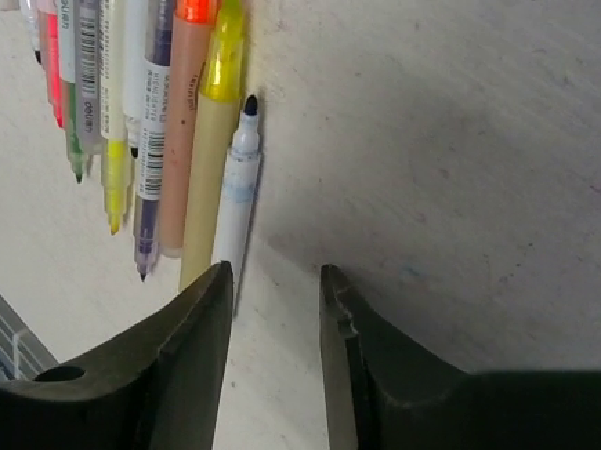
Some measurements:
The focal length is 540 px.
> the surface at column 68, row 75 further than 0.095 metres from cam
Yes.
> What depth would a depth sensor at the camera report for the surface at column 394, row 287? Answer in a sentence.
Along the camera's viewing axis, the surface at column 394, row 287 is 0.138 metres out.
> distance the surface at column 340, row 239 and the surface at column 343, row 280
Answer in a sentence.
The direct distance between the surface at column 340, row 239 and the surface at column 343, row 280 works out to 0.013 metres.
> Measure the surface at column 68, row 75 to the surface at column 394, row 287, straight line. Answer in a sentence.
The actual distance between the surface at column 68, row 75 and the surface at column 394, row 287 is close to 0.123 metres.
